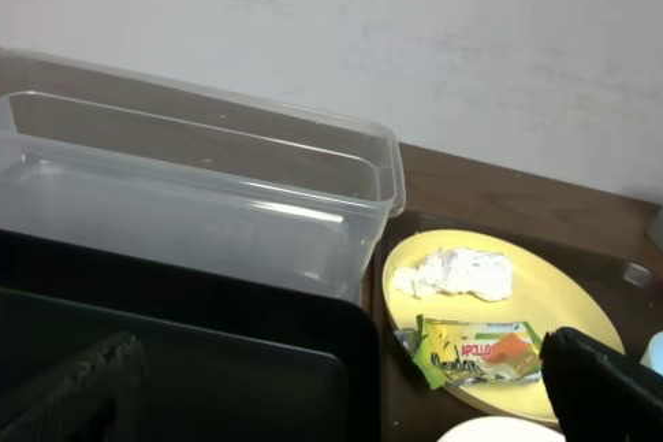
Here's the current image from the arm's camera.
> distance from fingertips to the black tray at x=263, y=352? Measure in centimeters. Round it. Don't use digits.
Twenty centimetres.
> distance from fingertips to the dark brown serving tray at x=645, y=307? Measure in centimeters. Round it. Don't use digits.
Forty-three centimetres.
